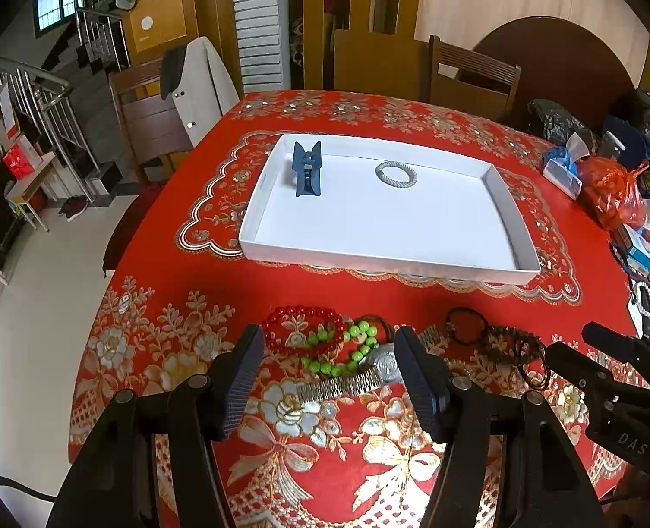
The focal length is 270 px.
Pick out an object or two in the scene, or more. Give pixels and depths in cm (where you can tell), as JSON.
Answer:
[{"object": "staircase", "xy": [38, 107]}, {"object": "silver ring bracelet", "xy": [395, 174]}, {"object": "green bead bracelet", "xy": [345, 344]}, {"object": "red bead bracelet", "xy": [288, 327]}, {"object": "white tray", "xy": [375, 256], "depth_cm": 24.1}, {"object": "silver watch", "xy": [366, 374], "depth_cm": 18.7}]

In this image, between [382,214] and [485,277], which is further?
[382,214]

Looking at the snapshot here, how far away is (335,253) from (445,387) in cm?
18.0

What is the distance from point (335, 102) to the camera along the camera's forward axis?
51.7 cm

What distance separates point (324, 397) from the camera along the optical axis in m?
0.200

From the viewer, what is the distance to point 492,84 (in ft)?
2.435

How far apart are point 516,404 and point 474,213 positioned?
32.0 cm

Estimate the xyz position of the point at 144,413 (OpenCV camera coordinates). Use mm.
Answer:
(-58, 48, 61)

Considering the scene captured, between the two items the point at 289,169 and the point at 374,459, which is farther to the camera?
the point at 289,169

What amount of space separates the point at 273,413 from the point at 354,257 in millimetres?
156

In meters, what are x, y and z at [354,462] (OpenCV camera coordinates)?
(0.024, 0.159, 0.169)

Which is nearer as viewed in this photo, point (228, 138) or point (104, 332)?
point (104, 332)

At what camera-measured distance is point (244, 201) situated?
326 mm

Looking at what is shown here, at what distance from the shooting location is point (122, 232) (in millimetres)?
717

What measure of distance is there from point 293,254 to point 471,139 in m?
0.473

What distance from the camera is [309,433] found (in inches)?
7.20

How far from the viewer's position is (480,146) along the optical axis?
44.2 centimetres

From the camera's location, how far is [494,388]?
0.647ft
